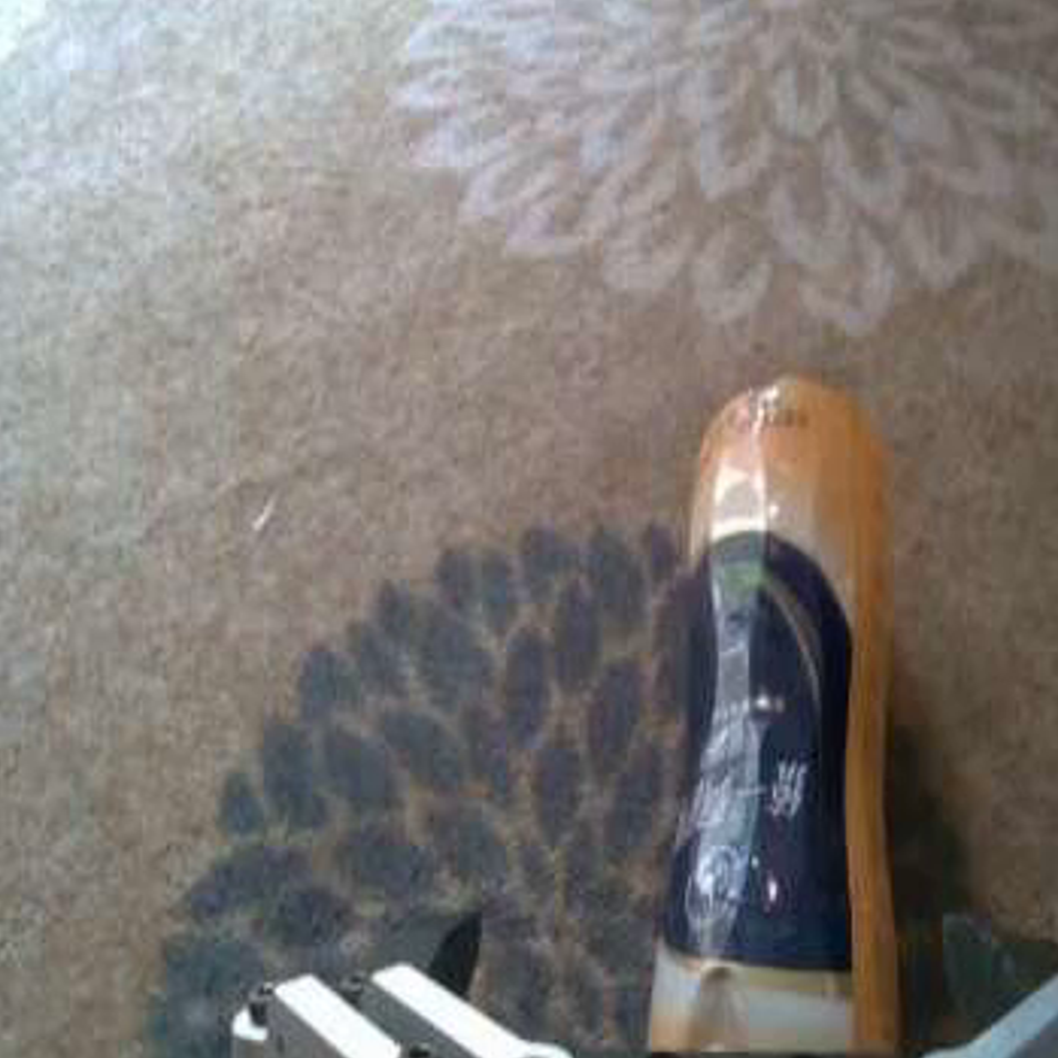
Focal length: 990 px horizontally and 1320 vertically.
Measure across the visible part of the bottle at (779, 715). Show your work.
Physical size ≈ 5.4 cm
Edge pixels: (686, 715), (883, 715)
Size in the image = 883 - 686 = 197 px
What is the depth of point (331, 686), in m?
0.37
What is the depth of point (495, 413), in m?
0.43
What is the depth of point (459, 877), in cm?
32.6
